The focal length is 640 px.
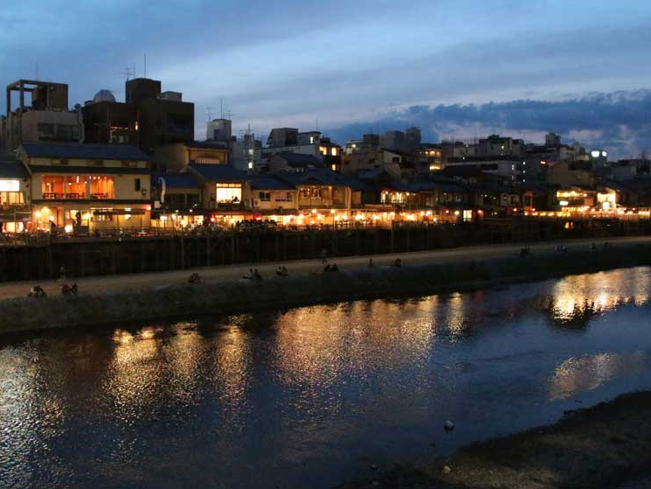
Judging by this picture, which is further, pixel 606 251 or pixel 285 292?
pixel 606 251

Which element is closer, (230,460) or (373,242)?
(230,460)

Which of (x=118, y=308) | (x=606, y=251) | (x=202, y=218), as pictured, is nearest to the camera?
(x=118, y=308)

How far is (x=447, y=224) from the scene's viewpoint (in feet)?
234

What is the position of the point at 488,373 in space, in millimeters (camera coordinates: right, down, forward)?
(6695, 5300, 26367)

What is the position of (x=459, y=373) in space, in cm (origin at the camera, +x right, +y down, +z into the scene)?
(547, 530, 2634)

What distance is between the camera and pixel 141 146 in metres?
73.0

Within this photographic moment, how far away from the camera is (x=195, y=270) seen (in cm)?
4625

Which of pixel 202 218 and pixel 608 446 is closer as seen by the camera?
pixel 608 446

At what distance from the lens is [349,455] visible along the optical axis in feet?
60.4

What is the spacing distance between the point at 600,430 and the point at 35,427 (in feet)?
58.3

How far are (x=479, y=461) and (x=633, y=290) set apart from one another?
38095mm

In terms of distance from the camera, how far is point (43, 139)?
208 feet

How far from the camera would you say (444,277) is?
2051 inches

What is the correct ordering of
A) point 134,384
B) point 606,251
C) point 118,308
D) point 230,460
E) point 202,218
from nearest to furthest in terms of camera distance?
point 230,460, point 134,384, point 118,308, point 202,218, point 606,251

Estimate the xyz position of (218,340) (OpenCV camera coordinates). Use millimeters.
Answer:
(-5326, 4761, 31728)

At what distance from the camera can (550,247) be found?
73.3 metres

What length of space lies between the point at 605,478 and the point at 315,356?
14.5m

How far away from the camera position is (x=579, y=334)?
112 ft

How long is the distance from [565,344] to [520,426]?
12.8m

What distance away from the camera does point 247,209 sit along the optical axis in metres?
61.6

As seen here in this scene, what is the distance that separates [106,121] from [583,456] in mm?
63857

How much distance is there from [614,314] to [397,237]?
88.2 ft
